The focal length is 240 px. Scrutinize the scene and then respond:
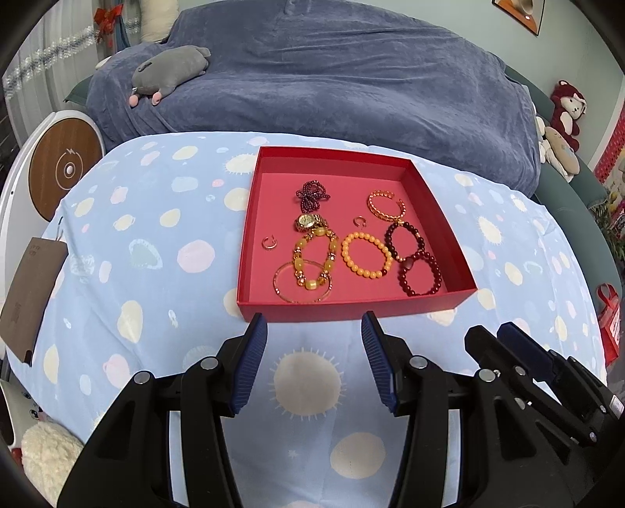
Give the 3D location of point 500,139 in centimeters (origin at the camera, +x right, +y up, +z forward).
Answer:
(94.6, 57.7, 83.0)

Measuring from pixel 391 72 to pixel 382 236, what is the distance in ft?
3.475

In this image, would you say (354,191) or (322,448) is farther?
(354,191)

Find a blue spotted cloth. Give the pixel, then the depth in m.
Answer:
(156, 250), 0.255 m

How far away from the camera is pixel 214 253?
0.264m

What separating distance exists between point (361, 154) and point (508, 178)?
1.004 m

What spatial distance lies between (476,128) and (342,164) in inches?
37.80

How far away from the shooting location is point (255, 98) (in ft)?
2.398

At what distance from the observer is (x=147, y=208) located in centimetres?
29.4

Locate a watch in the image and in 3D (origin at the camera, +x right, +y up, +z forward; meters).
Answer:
(309, 222), at (-0.005, 0.038, 0.287)

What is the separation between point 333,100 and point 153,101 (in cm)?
74.3

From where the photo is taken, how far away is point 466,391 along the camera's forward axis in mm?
62

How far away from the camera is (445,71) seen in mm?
844

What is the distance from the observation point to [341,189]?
0.353 metres

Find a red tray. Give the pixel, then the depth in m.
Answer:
[354,309], 0.208 m

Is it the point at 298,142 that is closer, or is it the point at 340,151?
the point at 340,151

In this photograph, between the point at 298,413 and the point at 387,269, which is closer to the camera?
the point at 298,413

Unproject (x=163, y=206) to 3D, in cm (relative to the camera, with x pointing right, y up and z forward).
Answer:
(-22.0, 7.0, 30.0)

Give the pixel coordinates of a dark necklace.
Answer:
[311,195]

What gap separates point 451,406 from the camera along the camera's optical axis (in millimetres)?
62

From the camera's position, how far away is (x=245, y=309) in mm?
192
